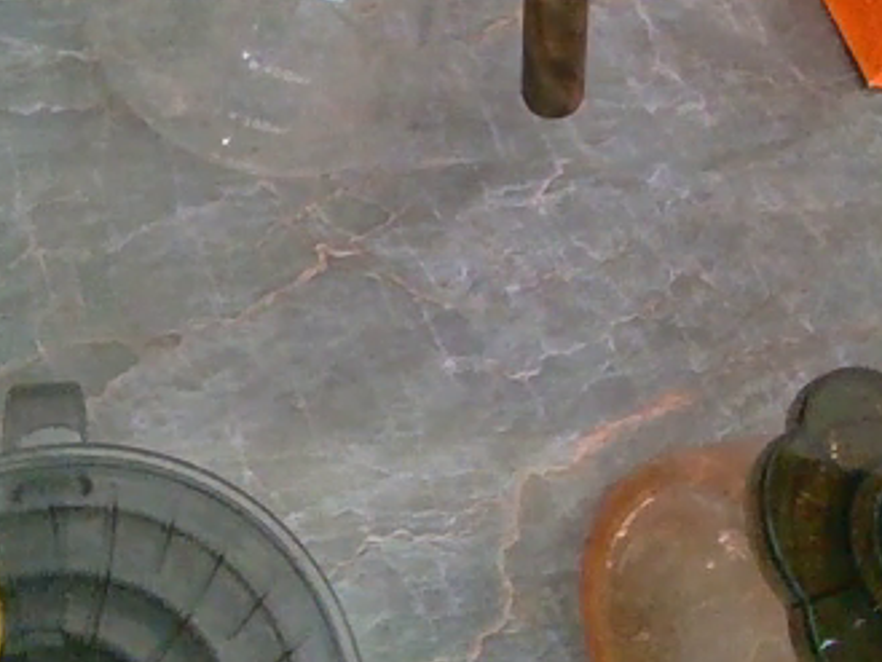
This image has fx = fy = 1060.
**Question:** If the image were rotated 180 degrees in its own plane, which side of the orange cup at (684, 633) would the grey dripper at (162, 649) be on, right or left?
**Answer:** right

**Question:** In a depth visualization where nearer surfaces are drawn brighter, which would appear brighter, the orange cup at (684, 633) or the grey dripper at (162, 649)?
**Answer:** the grey dripper

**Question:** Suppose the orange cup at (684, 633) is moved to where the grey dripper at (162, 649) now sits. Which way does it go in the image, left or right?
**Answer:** left

